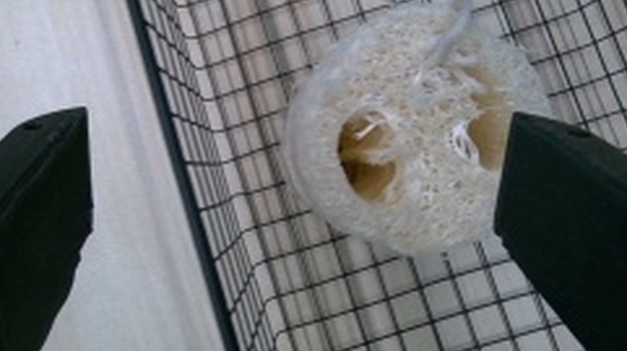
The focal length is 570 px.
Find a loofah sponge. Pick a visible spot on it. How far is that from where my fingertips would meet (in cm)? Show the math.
Where the fingertips would meet: at (283, 131), depth ≈ 11.2 cm
Loofah sponge: at (409, 131), depth ≈ 13.9 cm
Forward = object depth - fingertip depth = 13.9 - 11.2 = 2.7 cm
Right of the fingertips ≈ 3.3 cm
Down from the fingertips ≈ 0.2 cm
Distance = √(forward² + right² + down²) = √(2.7² + 3.3² + 0.2²) = 4.3 cm
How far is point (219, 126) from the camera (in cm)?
22.7
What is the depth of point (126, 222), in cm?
22.6
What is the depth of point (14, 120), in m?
0.236
